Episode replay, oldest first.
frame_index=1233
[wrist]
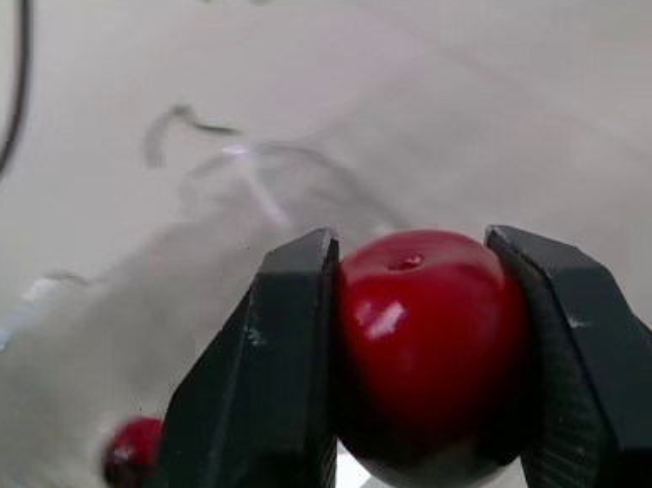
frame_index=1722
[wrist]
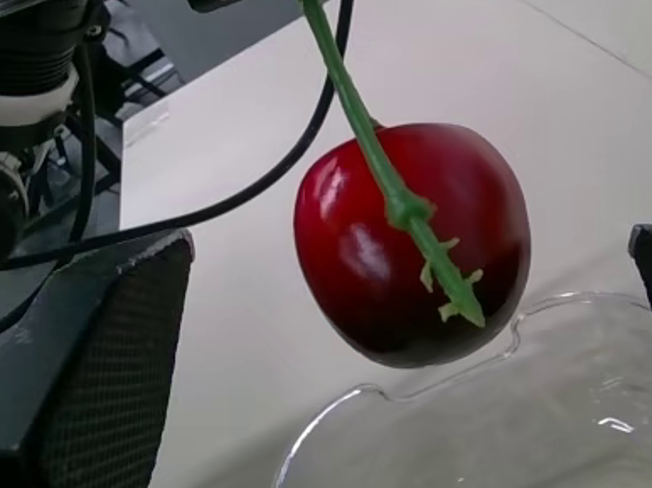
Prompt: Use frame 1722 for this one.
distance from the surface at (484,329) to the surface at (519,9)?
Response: The 3D distance between the surface at (484,329) and the surface at (519,9) comes to 467 mm.

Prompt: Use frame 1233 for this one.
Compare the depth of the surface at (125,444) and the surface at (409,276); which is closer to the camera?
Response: In the comparison between the surface at (125,444) and the surface at (409,276), the closer to the camera is the surface at (409,276).

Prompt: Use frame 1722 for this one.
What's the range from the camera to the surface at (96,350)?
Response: The camera sees the surface at (96,350) at a depth of 67 mm.

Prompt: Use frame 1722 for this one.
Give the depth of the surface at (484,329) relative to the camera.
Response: The surface at (484,329) sits 95 mm from the camera.

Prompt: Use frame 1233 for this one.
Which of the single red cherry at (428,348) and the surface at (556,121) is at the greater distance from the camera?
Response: Between the single red cherry at (428,348) and the surface at (556,121), the greater distance from the camera belongs to the surface at (556,121).

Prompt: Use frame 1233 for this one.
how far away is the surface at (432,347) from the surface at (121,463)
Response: Straight-line distance, the surface at (121,463) to the surface at (432,347): 215 mm.

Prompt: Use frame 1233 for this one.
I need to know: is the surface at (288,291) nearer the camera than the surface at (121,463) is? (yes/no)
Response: Yes.

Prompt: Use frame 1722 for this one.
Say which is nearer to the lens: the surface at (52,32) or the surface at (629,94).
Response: In the depth comparison of the surface at (52,32) and the surface at (629,94), the closer one is the surface at (52,32).

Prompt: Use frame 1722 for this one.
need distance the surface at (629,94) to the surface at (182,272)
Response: As the crow flies, the surface at (629,94) to the surface at (182,272) is 356 mm.

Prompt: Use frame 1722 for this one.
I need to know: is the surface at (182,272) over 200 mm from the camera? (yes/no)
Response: No.

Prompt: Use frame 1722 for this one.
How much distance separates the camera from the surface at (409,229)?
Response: The surface at (409,229) is at a depth of 84 mm.

